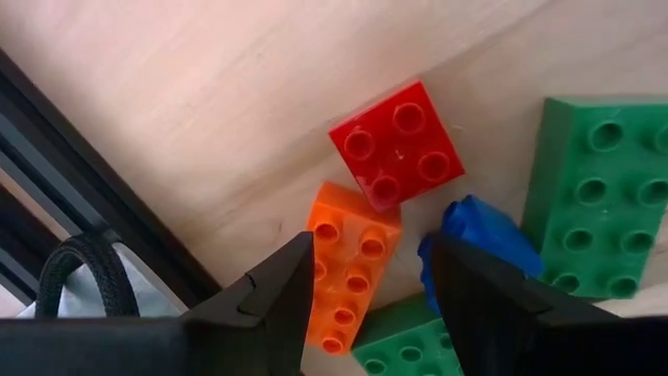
The red square block near x=397, y=141: how far above or below the gripper axis, as the wrist camera sees it (cm)? Around 3.4 cm up, I think.
The blue block near x=480, y=232: how far above or below the gripper axis, as the wrist camera sees it (cm)? Around 0.7 cm up, I think.
The orange block near x=325, y=251: how far above or below the gripper axis, as the wrist camera sees it (cm)? Around 0.7 cm down, I think.
Check whether the orange block near x=325, y=251 lies right of the TCP. No
